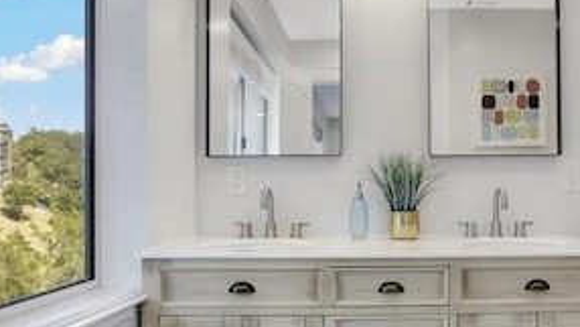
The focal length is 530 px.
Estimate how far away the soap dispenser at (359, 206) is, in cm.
210.5
